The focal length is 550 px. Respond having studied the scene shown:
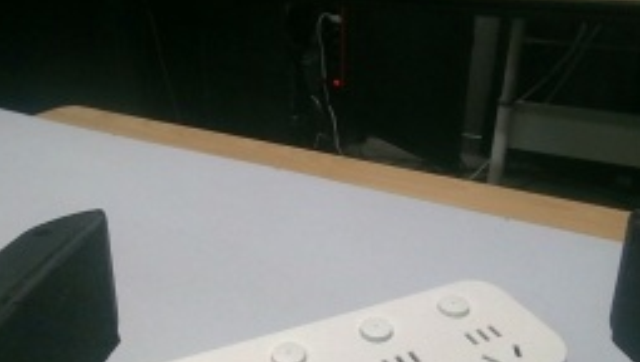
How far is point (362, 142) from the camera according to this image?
2369 mm

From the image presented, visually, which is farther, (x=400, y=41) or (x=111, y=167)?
(x=400, y=41)

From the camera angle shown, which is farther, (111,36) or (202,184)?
(111,36)

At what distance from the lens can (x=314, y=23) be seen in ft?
6.77

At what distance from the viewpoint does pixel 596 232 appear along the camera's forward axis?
41.7 cm

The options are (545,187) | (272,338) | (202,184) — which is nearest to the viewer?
(272,338)

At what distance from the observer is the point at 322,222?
15.82 inches

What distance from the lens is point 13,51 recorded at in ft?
4.05

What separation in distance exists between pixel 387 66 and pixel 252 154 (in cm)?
172.5

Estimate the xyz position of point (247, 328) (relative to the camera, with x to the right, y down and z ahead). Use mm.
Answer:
(-39, 79, 291)

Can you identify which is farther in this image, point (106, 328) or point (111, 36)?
point (111, 36)

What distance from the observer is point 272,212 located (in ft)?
1.36

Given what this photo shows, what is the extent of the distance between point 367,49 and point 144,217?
1.93 m

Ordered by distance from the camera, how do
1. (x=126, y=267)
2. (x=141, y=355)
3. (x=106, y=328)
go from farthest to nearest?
1. (x=126, y=267)
2. (x=141, y=355)
3. (x=106, y=328)

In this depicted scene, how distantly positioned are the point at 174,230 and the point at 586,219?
321mm

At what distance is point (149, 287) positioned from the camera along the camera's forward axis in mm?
325

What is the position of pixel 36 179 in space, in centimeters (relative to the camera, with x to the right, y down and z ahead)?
(-25.0, -0.1, 47.3)

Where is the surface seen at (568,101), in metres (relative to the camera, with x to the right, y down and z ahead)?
(0.895, -0.284, 2.000)

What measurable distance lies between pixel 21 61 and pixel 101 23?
0.28 m

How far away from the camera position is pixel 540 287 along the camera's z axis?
327 millimetres

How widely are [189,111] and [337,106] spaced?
631 mm

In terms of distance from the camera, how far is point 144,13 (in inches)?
63.74

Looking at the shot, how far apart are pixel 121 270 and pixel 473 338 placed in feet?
0.71
